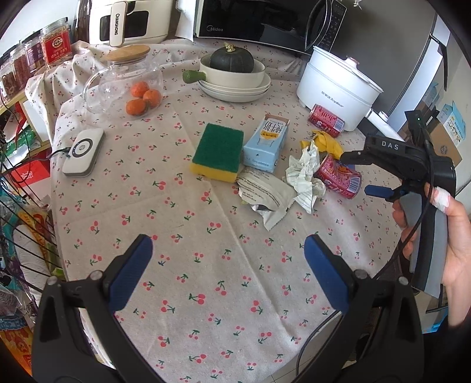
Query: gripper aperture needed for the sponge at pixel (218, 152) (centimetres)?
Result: About 5.8 cm.
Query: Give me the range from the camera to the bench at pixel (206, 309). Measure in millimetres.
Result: The bench at pixel (206, 309) sits about 158 mm away.
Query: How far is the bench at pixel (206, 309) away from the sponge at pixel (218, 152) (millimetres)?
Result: 192 mm or so.
